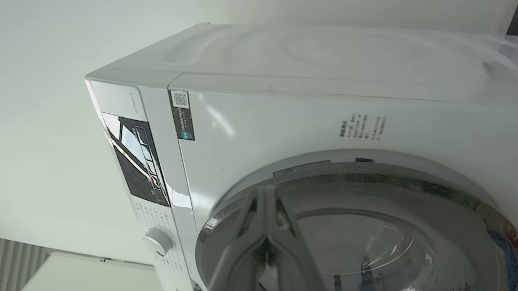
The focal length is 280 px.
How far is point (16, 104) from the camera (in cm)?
109.4
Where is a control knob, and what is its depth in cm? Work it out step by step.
Location: (156, 242)
Edges: (146, 229), (167, 252)
Span in pixels = √((167 - 146)² + (252 - 229)²) = 31 px
True span ≈ 5.8 cm
Depth = focal length × true span / span in pixels = 280 × 5.8 / 31 = 52.4 cm
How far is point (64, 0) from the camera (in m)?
0.830
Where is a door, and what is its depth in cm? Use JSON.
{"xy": [492, 239], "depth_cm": 32.7}
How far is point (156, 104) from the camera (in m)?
0.347
